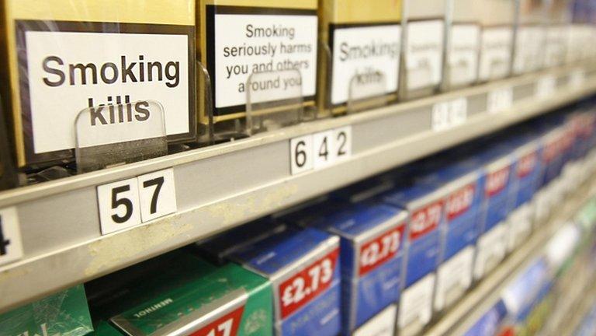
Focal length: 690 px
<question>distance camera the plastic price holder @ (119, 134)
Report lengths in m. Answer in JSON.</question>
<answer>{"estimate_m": 0.205}</answer>
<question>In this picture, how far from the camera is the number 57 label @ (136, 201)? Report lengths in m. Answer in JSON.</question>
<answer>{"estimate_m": 0.203}</answer>
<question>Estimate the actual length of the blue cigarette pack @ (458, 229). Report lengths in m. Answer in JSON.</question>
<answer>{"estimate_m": 0.085}</answer>
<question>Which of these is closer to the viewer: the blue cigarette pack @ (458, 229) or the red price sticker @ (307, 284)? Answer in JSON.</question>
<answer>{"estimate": "red price sticker"}</answer>
